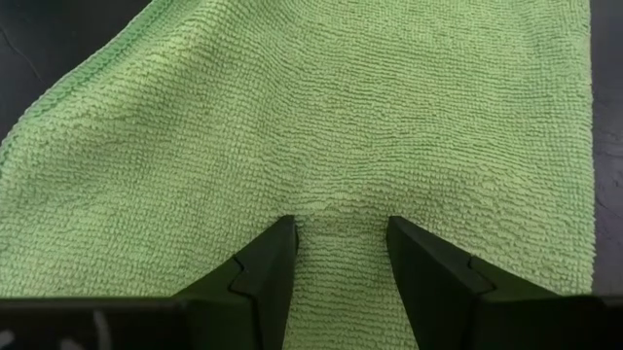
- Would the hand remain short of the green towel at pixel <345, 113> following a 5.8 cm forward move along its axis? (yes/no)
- no
